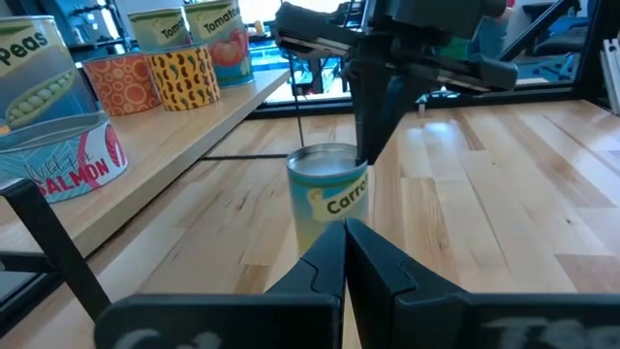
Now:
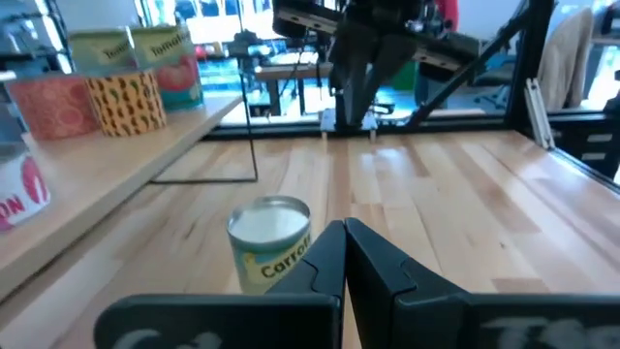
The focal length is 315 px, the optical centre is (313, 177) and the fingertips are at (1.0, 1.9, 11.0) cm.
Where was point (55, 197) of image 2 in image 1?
[131, 162]
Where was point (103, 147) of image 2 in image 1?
[165, 121]
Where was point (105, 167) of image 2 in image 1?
[168, 138]
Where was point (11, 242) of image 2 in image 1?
[99, 201]
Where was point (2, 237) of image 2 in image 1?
[93, 195]
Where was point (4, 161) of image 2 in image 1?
[91, 128]
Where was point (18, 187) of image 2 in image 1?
[103, 151]
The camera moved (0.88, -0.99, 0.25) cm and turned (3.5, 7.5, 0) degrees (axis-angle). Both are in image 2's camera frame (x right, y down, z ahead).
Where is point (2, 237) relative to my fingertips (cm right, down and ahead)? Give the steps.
Same point in image 1: (93, 195)
Lens distortion: small
Corrected for the turn = (93, 195) rotated by (-3.5, -7.5, 0) degrees = (23, 218)
Shift in x = 23 - 2 = 21 px
Pixels from centre = 23 - 313 = -290 px
Depth = (focal length * move right - pixels from centre * move ahead) / shift = (315 * 0.88 - (-290) * 0.25) / 21 = (277.2 - (-72.5)) / 21 = 349.7 / 21 = 16.7 cm
Right of the camera ~ -16.7 cm
Down from the camera ~ 3.2 cm
From the fingertips = (right, down, depth) - fingertips = (-16.7, 3.2, 16.7) - (1.0, 1.9, 11.0) = (-17.7, 1.3, 5.7) cm
Between the fingers? no
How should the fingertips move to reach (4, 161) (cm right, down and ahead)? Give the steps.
Same point in image 1: (91, 128)
Lens distortion: small
Corrected for the turn = (91, 128) rotated by (-3.5, -7.5, 0) degrees = (25, 143)
Shift in x = 25 - 4 = 21 px
Pixels from centre = 25 - 313 = -288 px
Depth = (focal length * move right - pixels from centre * move ahead) / shift = (315 * 0.88 - (-288) * 0.25) / 21 = (277.2 - (-72)) / 21 = 349.2 / 21 = 16.6 cm
Right of the camera ~ -16.5 cm
Down from the camera ~ -0.9 cm
From the fingertips = (right, down, depth) - fingertips = (-16.5, -0.9, 16.6) - (1.0, 1.9, 11.0) = (-17.5, -2.8, 5.6) cm
Between the fingers? no
